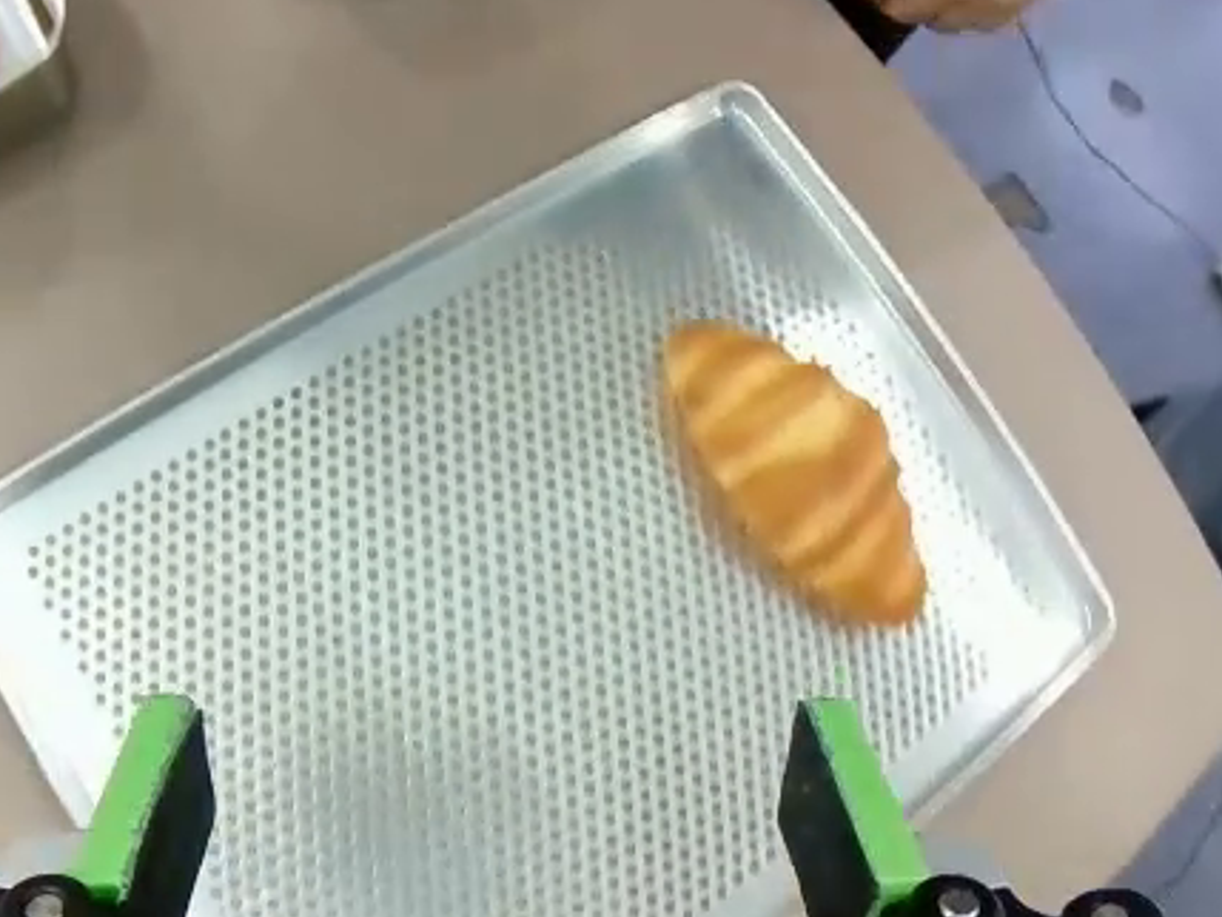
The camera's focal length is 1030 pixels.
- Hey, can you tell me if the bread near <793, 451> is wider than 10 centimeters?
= no
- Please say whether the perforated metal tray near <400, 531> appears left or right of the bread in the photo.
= left
